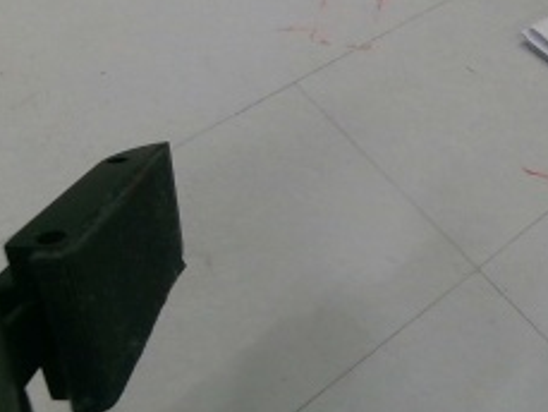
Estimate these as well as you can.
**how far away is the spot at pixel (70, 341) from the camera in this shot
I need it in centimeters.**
Approximately 7.7cm.

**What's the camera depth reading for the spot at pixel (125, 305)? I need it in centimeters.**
Approximately 8.7cm.

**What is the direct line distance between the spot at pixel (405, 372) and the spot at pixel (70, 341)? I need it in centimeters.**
Approximately 8.7cm.

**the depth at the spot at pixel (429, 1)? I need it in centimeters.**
Approximately 20.6cm.

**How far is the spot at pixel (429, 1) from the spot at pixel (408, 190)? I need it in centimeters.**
Approximately 9.2cm.

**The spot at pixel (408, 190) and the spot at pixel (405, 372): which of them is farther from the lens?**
The spot at pixel (408, 190).

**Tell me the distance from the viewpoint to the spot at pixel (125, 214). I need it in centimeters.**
Approximately 8.7cm.

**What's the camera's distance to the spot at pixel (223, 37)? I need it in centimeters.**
Approximately 20.3cm.

